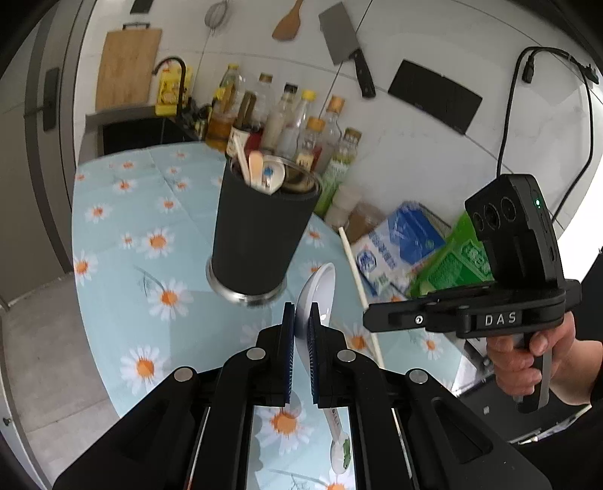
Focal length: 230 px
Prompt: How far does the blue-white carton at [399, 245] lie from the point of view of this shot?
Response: 404 mm

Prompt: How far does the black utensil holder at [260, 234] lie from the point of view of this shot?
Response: 227 mm

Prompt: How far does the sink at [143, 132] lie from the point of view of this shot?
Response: 732 mm

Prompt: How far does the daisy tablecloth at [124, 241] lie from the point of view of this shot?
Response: 285 mm

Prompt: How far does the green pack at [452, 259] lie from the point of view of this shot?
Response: 354 mm

